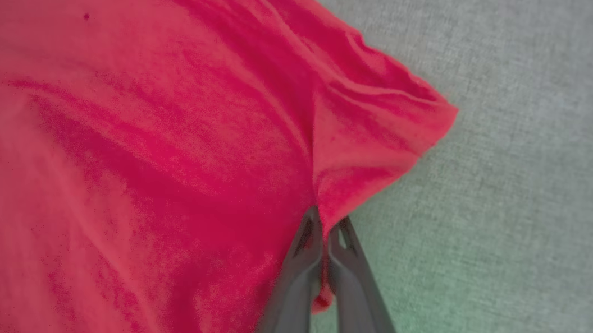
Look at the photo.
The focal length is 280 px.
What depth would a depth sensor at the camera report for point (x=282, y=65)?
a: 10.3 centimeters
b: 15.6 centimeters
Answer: a: 10.3 centimeters
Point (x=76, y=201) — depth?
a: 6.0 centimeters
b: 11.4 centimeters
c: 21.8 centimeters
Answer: b: 11.4 centimeters
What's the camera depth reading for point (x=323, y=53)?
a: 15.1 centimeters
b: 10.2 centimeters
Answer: b: 10.2 centimeters
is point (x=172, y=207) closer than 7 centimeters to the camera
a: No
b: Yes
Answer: a: No
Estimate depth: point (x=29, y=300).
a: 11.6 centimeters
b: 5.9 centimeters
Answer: a: 11.6 centimeters
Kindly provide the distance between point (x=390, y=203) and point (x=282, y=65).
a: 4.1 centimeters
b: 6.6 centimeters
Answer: b: 6.6 centimeters
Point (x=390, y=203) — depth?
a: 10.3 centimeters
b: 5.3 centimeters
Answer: a: 10.3 centimeters
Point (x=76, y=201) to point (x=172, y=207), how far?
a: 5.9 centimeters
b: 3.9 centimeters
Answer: b: 3.9 centimeters
